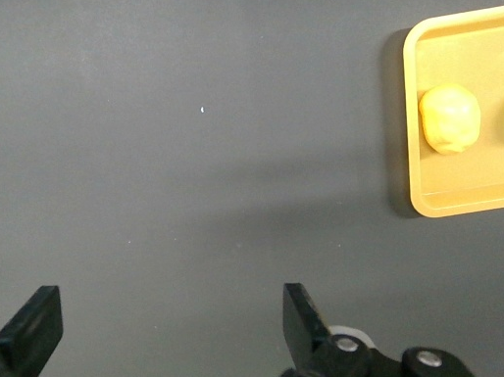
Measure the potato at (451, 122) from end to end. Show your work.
Real size ≈ 8.9 cm
Edges: (446, 85), (456, 152)
Size in the image = sqrt((456 - 446)^2 + (152 - 85)^2) = 68 px
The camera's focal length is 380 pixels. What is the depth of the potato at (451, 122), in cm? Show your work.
Depth = focal length * real size / size in the image = 380 * 8.9 / 68 = 49.7 cm
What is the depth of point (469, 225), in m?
0.552
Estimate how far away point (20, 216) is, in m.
0.549
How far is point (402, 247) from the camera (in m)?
0.559
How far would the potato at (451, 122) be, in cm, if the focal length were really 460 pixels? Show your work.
Depth = focal length * real size / size in the image = 460 * 8.9 / 68 = 60.2 cm
